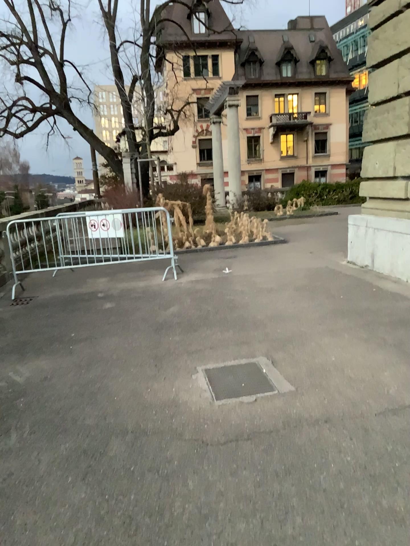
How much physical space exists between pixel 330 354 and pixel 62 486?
2212mm

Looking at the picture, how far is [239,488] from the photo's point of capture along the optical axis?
213 cm

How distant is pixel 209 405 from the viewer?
9.73ft

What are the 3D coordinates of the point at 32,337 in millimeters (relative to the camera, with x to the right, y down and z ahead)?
(-1811, 738, 4773)

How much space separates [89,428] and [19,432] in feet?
1.49

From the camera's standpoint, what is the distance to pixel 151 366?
370 cm

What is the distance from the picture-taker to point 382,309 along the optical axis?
462 cm

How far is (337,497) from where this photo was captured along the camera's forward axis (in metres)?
2.02

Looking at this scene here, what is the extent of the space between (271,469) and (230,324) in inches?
94.4

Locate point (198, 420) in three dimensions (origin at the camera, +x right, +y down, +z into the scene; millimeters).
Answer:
(-34, 945, 2793)

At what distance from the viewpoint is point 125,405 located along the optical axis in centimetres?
308

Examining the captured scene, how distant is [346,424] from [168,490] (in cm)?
108

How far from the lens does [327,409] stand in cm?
277

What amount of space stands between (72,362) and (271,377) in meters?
1.76

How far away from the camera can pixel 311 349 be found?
374 centimetres

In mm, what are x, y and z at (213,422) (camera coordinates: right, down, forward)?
(57, 944, 2752)

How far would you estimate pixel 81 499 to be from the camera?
217cm
